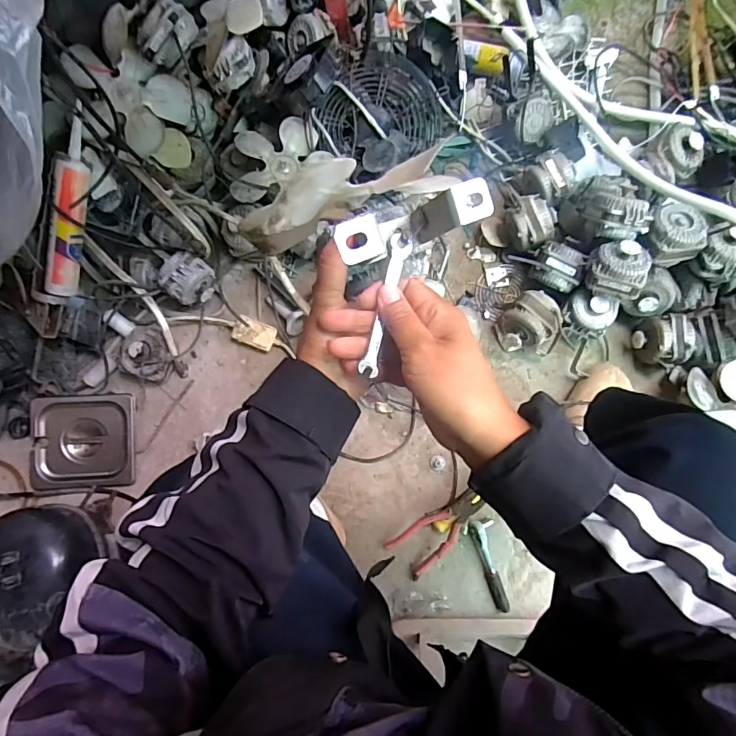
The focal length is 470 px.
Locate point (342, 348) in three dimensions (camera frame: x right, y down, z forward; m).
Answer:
(-0.018, -0.014, 0.333)

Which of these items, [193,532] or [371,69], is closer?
[193,532]

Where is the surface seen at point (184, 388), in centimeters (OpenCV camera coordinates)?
(-32.9, 3.7, 84.4)

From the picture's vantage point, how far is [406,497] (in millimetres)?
803

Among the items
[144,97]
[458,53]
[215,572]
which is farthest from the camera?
[458,53]

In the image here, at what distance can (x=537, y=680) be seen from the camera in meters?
0.23

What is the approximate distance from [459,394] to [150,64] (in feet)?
2.54

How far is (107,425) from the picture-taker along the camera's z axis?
81.2 cm

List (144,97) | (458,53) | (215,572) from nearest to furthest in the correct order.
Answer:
(215,572)
(144,97)
(458,53)

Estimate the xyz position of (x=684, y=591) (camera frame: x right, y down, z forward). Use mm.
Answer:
(178, 126, 266)

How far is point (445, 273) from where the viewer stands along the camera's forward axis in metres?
0.88

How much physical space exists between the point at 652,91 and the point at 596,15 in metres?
0.21

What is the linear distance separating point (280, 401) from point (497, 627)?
23.71 inches

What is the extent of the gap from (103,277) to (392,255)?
717 mm

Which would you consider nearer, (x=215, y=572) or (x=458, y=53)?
(x=215, y=572)

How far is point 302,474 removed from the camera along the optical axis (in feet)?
1.10

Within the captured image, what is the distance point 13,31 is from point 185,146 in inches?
23.02

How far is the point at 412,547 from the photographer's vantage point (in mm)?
786

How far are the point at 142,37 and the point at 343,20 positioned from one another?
0.34 metres

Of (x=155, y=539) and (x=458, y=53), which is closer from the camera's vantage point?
(x=155, y=539)

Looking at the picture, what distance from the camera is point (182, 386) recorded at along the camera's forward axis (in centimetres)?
84.3

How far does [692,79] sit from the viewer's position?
892 mm

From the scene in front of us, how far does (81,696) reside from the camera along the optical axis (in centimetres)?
22.1
